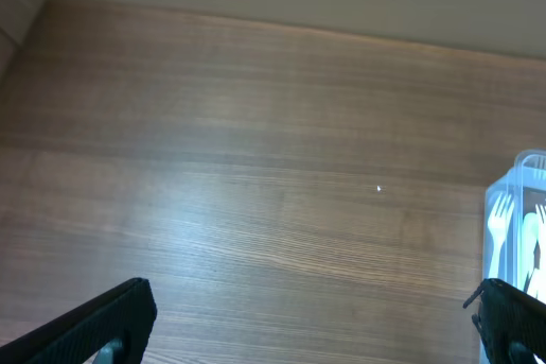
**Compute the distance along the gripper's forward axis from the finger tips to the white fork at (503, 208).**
12.9in

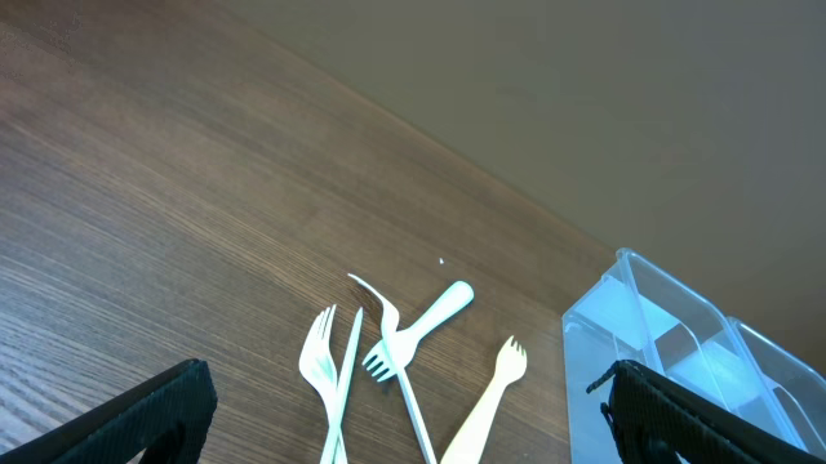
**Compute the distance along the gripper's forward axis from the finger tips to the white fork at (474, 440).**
5.0in

